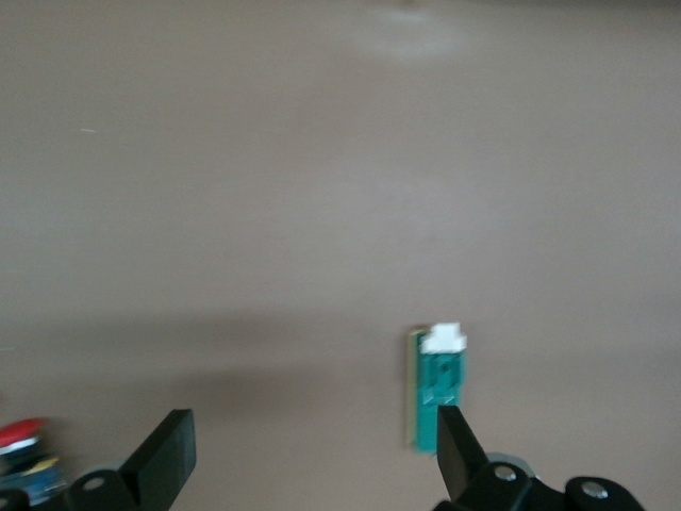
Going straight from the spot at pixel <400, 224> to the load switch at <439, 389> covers 17.0 cm.
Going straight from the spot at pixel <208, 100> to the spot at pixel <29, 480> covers 39.6 cm.
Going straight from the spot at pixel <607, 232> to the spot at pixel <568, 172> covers 8.0 cm.
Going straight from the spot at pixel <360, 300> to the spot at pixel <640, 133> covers 37.0 cm.
